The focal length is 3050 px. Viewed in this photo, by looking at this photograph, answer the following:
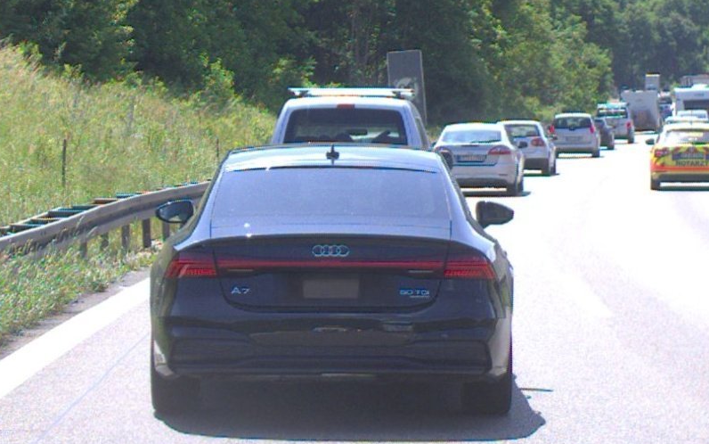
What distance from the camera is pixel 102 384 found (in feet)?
58.9

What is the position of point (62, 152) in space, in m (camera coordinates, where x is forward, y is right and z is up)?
(51.67, -4.94, 1.17)

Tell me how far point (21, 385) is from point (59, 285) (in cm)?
492

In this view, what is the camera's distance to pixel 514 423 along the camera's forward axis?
51.3 feet

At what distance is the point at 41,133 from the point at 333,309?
38276mm

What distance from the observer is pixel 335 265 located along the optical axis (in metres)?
14.7

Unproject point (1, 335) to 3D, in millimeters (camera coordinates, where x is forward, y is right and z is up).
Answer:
(19872, -2301, -734)

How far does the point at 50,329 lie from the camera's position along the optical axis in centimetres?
2238

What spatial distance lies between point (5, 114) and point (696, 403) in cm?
3666

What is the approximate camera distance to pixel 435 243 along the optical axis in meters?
14.7

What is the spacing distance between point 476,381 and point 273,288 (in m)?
1.07

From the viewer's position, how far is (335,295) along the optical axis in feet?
48.8

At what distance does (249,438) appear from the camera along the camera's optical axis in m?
14.9

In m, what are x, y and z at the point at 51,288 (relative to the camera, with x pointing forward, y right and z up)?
(22.50, -2.24, -0.49)

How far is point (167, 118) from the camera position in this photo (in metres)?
68.5

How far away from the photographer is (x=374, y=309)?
14731 millimetres
